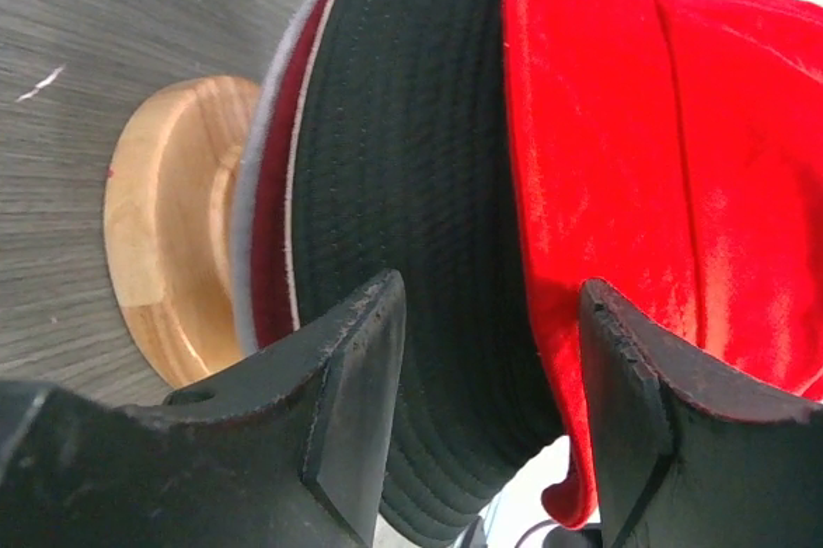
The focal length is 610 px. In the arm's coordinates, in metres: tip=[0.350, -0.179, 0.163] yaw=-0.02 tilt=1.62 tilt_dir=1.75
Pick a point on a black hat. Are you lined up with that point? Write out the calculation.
Black hat: pixel (422, 157)
Going straight down, the gripper lands at: (487, 288)
Gap right in the image ≈ -0.023 m
Gap up in the image ≈ 0.029 m
Image right, in the arm's axes = (cos(yaw), sin(yaw)) = (cos(-0.02), sin(-0.02)) = (1.000, -0.020)
Image up, in the arm's axes = (-sin(yaw), cos(yaw)) = (0.020, 1.000)
Move = gap right × image right + gap up × image up = -0.023 × (1.000, -0.020) + 0.029 × (0.020, 1.000) = (-0.022, 0.029) m
Goal = tip + move = (0.350, -0.179) + (-0.022, 0.029) = (0.328, -0.150) m
Distance to move = √((-0.022)² + 0.029²) = 0.036 m
Lined up (within 0.02 m)? 0.036 ≥ 0.02, so no
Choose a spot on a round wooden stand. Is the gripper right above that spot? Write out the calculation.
Round wooden stand: pixel (171, 241)
Going straight down, the gripper lands at: (487, 288)
Gap right in the image ≈ 0.012 m, after correcting for the viewing angle (in raw pixels, the point is left of the landing spot)
Gap up in the image ≈ 0.064 m
Image right, in the arm's axes = (cos(yaw), sin(yaw)) = (cos(-0.02), sin(-0.02)) = (1.000, -0.020)
Image up, in the arm's axes = (-sin(yaw), cos(yaw)) = (0.020, 1.000)
Move = gap right × image right + gap up × image up = 0.012 × (1.000, -0.020) + 0.064 × (0.020, 1.000) = (0.013, 0.064) m
Goal = tip + move = (0.350, -0.179) + (0.013, 0.064) = (0.363, -0.115) m
Distance to move = √(0.013² + 0.064²) = 0.065 m
Lined up (within 0.02 m)? 0.065 ≥ 0.02, so no
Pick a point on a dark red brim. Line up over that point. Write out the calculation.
Dark red brim: pixel (271, 227)
Going straight down, the gripper lands at: (487, 288)
Gap right in the image ≈ -0.019 m
Gap up in the image ≈ 0.016 m
Image right, in the arm's axes = (cos(yaw), sin(yaw)) = (cos(-0.02), sin(-0.02)) = (1.000, -0.020)
Image up, in the arm's axes = (-sin(yaw), cos(yaw)) = (0.020, 1.000)
Move = gap right × image right + gap up × image up = -0.019 × (1.000, -0.020) + 0.016 × (0.020, 1.000) = (-0.019, 0.016) m
Goal = tip + move = (0.350, -0.179) + (-0.019, 0.016) = (0.331, -0.163) m
Distance to move = √((-0.019)² + 0.016²) = 0.025 m
Lined up to begin with (within 0.02 m)? 0.025 ≥ 0.02, so no
